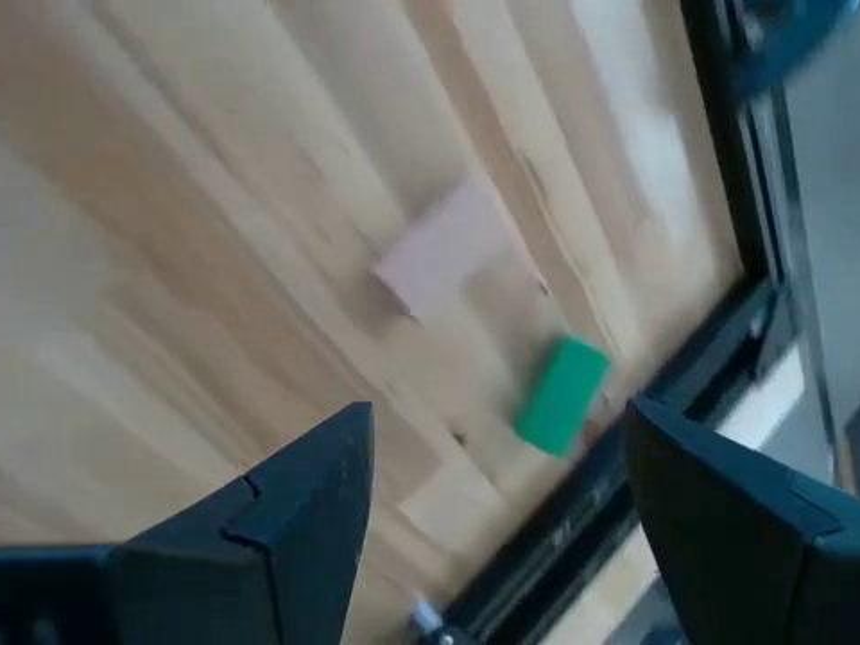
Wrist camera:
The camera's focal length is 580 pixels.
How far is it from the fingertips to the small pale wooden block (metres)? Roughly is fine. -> 0.18
